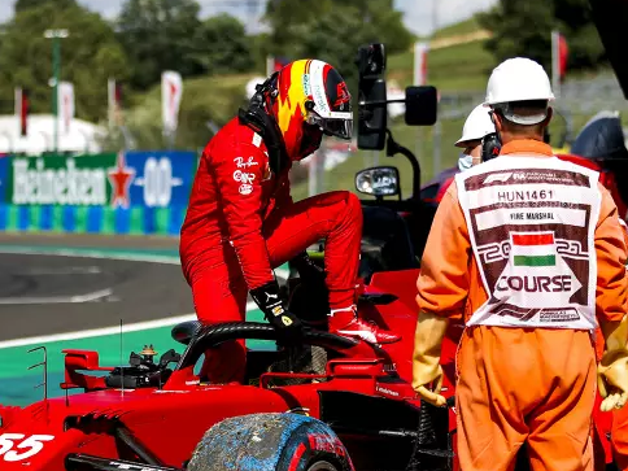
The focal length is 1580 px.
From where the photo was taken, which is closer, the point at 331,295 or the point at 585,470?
the point at 585,470

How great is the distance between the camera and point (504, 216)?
5255 millimetres

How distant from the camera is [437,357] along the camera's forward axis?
5446mm

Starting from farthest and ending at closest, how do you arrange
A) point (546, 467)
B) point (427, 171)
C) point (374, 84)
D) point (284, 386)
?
1. point (427, 171)
2. point (374, 84)
3. point (284, 386)
4. point (546, 467)

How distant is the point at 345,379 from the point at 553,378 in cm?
168

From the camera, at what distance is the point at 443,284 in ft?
17.5

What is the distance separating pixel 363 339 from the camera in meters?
7.06

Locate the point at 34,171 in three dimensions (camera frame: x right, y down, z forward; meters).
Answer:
(-8.37, -1.90, 47.67)

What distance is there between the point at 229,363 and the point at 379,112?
1817 mm

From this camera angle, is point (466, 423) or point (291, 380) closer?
point (466, 423)

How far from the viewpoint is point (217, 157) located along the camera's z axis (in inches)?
286

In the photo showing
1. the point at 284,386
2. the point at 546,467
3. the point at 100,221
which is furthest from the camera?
the point at 100,221

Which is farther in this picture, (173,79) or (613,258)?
(173,79)

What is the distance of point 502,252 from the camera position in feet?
17.2

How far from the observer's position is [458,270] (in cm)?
534

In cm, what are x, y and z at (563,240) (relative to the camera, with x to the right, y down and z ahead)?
(83, 2, 525)

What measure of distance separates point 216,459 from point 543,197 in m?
1.41

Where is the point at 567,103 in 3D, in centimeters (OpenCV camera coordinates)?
(514, -268, 3212)

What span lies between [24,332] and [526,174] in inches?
461

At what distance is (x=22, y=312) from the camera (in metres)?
18.8

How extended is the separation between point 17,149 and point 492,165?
76118 millimetres

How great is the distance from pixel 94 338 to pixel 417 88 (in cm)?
797

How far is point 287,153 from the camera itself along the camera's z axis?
750 centimetres
